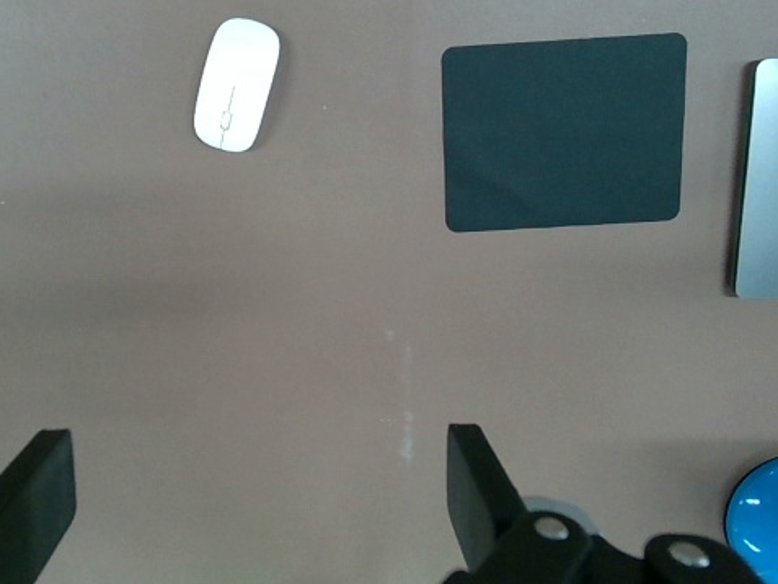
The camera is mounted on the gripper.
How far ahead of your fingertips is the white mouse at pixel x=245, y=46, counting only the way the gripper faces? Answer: 15.1in forward.
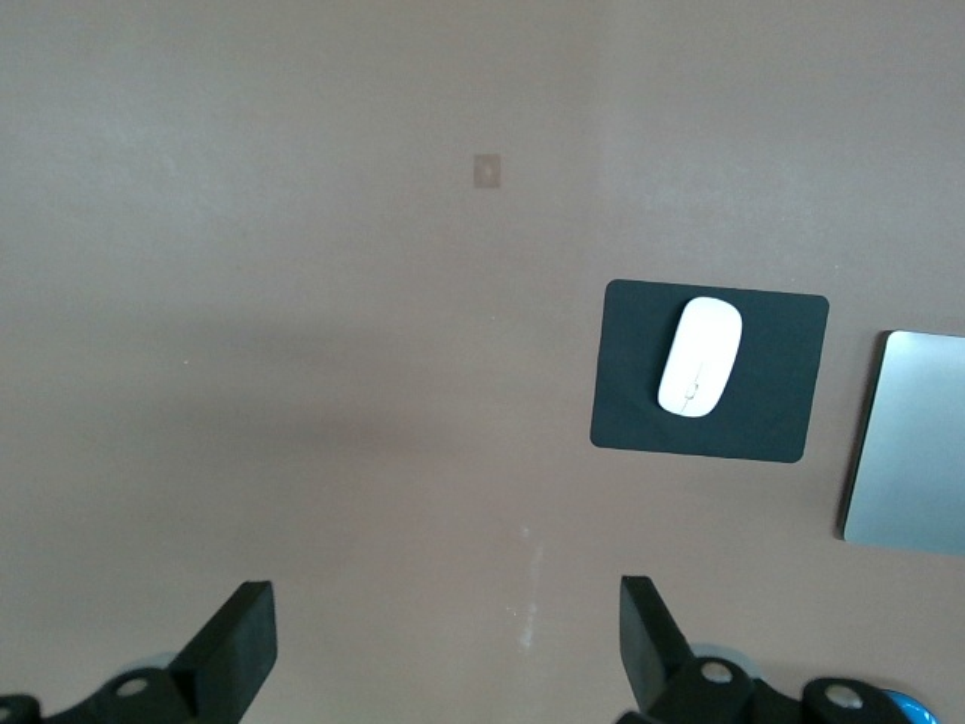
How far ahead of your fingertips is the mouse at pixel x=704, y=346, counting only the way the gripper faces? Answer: 14.7in forward.
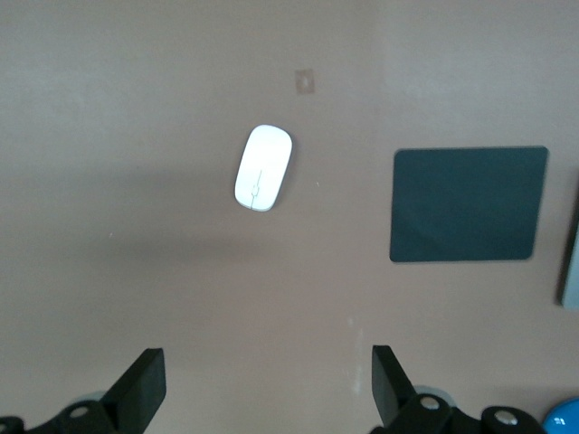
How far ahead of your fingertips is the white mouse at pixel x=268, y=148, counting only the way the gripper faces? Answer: 12.1in forward.
